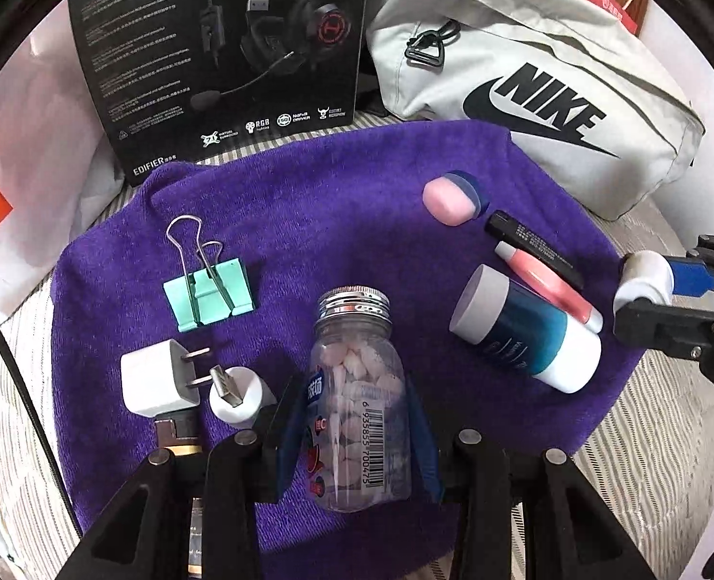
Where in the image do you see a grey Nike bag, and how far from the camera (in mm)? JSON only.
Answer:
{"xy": [554, 91], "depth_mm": 159}

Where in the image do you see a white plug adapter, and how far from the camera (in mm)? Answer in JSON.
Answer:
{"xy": [156, 381], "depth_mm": 95}

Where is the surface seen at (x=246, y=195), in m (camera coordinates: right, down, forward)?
(-0.065, -0.056, 0.161)

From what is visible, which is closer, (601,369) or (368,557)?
(368,557)

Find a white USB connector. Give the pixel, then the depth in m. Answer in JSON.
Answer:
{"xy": [238, 395], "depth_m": 0.096}

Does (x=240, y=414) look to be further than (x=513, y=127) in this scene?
No

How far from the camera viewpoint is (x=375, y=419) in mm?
89

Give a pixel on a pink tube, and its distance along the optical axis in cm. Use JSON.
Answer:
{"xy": [549, 282], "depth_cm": 15.2}

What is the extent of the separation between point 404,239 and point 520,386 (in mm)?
105

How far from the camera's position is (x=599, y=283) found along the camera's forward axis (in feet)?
0.52

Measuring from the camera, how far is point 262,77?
0.17 meters

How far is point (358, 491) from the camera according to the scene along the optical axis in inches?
2.89

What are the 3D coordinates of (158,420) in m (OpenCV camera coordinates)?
(-0.088, 0.056, 0.101)

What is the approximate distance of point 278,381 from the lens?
0.410ft

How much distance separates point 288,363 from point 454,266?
105mm

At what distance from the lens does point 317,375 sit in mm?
99

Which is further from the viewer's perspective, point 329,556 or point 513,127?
point 513,127

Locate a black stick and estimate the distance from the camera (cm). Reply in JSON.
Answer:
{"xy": [530, 246], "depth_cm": 16.5}

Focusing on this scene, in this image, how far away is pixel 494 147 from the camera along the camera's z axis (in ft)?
0.65

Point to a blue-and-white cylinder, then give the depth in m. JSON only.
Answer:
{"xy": [525, 328], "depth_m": 0.112}

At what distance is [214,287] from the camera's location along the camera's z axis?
0.13 m

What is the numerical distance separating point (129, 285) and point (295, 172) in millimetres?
120

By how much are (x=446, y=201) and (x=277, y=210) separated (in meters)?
0.10
